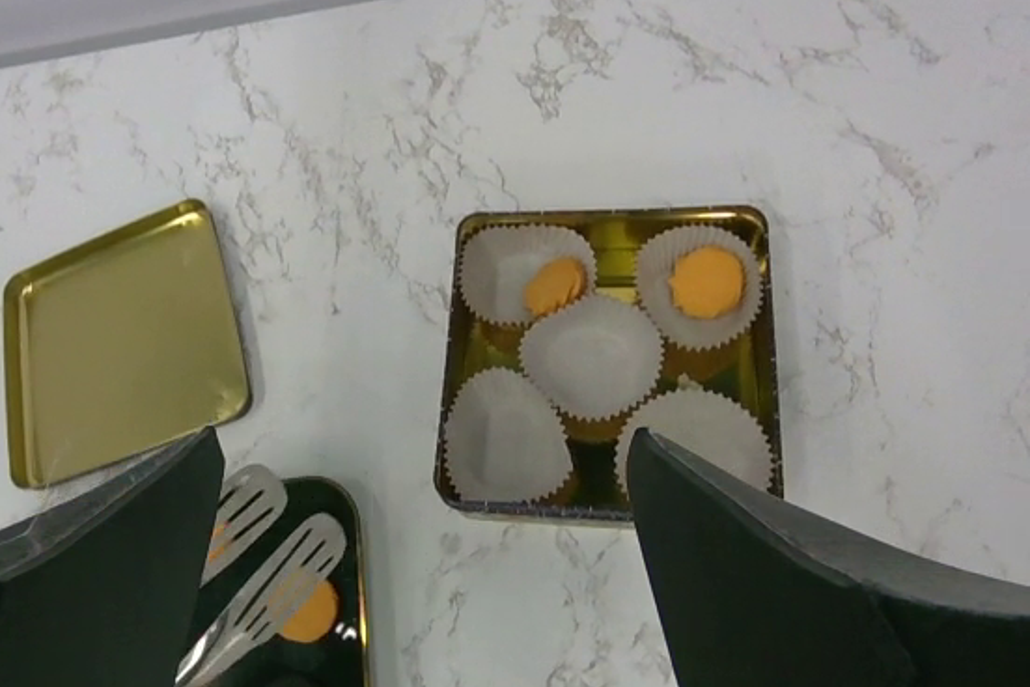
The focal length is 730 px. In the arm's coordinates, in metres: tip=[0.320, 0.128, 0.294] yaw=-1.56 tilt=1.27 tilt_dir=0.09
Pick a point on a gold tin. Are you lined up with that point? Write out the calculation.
Gold tin: at (124, 344)
Spot straight below the gripper: (549, 577)
Gap right in the image: about -0.288 m
Gap up in the image: about 0.166 m
Image right, in the arm's axes = (cos(yaw), sin(yaw)) = (cos(-1.56), sin(-1.56)) = (0.011, -1.000)
Image up, in the arm's axes = (-sin(yaw), cos(yaw)) = (1.000, 0.011)
Move = gap right * image right + gap up * image up = -0.288 * (0.011, -1.000) + 0.166 * (1.000, 0.011) = (0.163, 0.290) m
New position = tip + move = (0.320, 0.128) + (0.163, 0.290) = (0.483, 0.418) m
Length of the move = sqrt(0.163^2 + 0.290^2) = 0.333 m
Lined up (within 0.02 m)? 0.333 >= 0.02, so no
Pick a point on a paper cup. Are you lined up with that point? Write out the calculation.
Paper cup: at (667, 247)
Spot straight below the gripper: (549, 577)
Gap right in the image: about 0.082 m
Gap up in the image: about 0.174 m
Image right, in the arm's axes = (cos(yaw), sin(yaw)) = (cos(-1.56), sin(-1.56)) = (0.011, -1.000)
Image up, in the arm's axes = (-sin(yaw), cos(yaw)) = (1.000, 0.011)
Move = gap right * image right + gap up * image up = 0.082 * (0.011, -1.000) + 0.174 * (1.000, 0.011) = (0.175, -0.080) m
New position = tip + move = (0.320, 0.128) + (0.175, -0.080) = (0.495, 0.048) m
Length of the move = sqrt(0.175^2 + (-0.080)^2) = 0.192 m
Lined up (within 0.02 m)? 0.192 >= 0.02, so no
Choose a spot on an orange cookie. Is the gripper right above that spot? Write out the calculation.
Orange cookie: at (708, 275)
Spot straight below the gripper: (549, 577)
Gap right in the image: about 0.102 m
Gap up in the image: about 0.154 m
Image right, in the arm's axes = (cos(yaw), sin(yaw)) = (cos(-1.56), sin(-1.56)) = (0.011, -1.000)
Image up, in the arm's axes = (-sin(yaw), cos(yaw)) = (1.000, 0.011)
Move = gap right * image right + gap up * image up = 0.102 * (0.011, -1.000) + 0.154 * (1.000, 0.011) = (0.155, -0.100) m
New position = tip + move = (0.320, 0.128) + (0.155, -0.100) = (0.475, 0.028) m
Length of the move = sqrt(0.155^2 + (-0.100)^2) = 0.184 m
Lined up (within 0.02 m)? 0.184 >= 0.02, so no
